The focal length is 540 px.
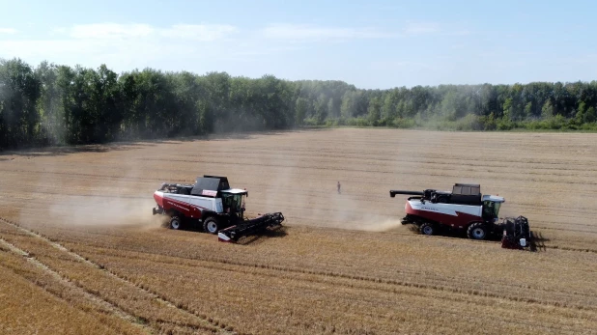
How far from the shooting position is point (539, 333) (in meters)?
13.2

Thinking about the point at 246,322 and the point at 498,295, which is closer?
the point at 246,322

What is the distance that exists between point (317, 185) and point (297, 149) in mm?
24102

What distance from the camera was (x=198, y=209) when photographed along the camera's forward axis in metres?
24.3

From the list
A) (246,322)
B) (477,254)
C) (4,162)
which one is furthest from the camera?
(4,162)

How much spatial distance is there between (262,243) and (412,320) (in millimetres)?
9112

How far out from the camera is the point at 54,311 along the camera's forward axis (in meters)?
14.0

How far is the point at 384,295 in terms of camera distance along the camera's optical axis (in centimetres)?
1580

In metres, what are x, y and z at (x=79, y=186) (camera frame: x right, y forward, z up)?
(-14.88, 36.50, -1.31)

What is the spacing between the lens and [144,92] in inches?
3108

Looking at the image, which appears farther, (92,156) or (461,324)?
(92,156)

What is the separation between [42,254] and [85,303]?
5.92m

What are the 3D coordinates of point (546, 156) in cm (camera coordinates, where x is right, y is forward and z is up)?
(2324, 5034, 100)

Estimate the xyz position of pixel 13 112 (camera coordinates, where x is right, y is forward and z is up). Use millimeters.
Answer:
(-32428, 60969, 6255)

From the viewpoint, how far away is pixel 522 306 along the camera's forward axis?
15141 mm

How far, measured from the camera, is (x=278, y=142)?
232ft

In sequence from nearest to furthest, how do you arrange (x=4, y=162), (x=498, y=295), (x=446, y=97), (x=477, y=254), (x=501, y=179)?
1. (x=498, y=295)
2. (x=477, y=254)
3. (x=501, y=179)
4. (x=4, y=162)
5. (x=446, y=97)

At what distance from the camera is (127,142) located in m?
70.1

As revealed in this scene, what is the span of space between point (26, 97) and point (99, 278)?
53.1 metres

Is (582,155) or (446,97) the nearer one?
(582,155)

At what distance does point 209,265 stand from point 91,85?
5873 cm

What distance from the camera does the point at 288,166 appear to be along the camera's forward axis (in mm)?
47719

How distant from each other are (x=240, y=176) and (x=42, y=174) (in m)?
15.4
